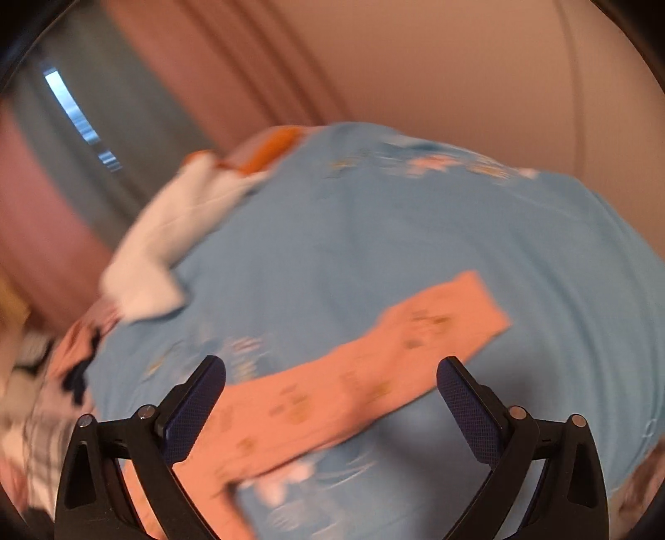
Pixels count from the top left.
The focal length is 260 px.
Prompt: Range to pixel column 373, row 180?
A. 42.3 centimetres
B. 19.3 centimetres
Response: A. 42.3 centimetres

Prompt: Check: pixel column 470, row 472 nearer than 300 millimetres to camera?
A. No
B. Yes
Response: B. Yes

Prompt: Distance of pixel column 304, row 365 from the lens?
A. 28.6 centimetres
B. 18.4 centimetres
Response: A. 28.6 centimetres

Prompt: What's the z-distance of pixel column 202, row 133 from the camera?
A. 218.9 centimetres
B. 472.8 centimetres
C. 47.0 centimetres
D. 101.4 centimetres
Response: D. 101.4 centimetres

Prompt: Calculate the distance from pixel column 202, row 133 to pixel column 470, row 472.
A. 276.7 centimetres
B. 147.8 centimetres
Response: B. 147.8 centimetres

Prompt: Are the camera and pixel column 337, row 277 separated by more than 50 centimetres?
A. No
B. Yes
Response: A. No

